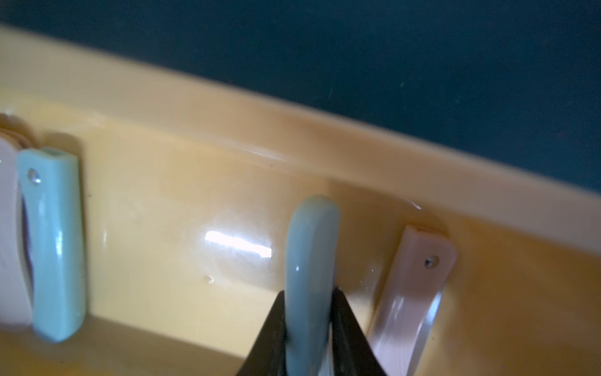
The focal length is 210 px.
The camera sees the point at (545, 172) at a depth of 8.3 cm.
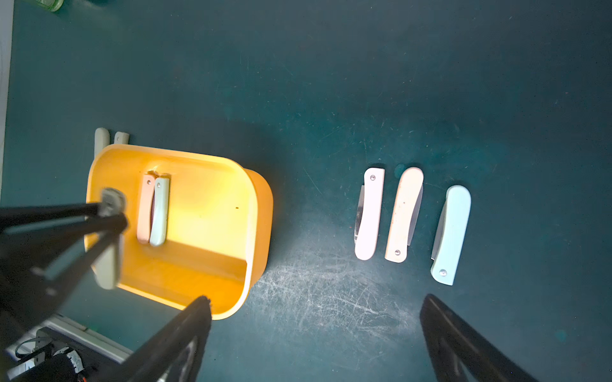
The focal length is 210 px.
The camera sees the point at (285, 24) at a depth of 27.9 cm.
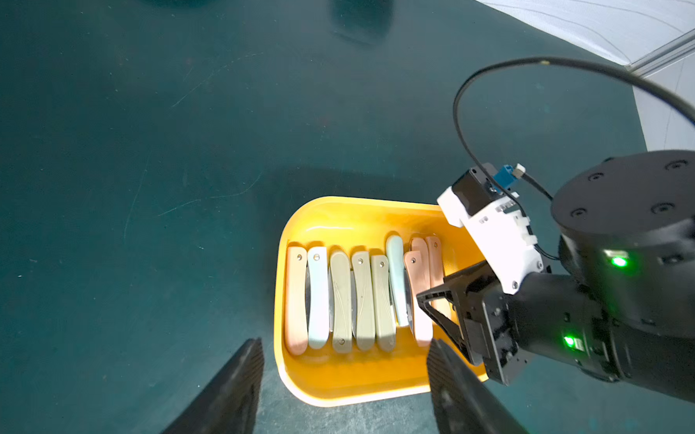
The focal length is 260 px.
The camera sees the point at (251, 227) at a depth of 27.6 cm.
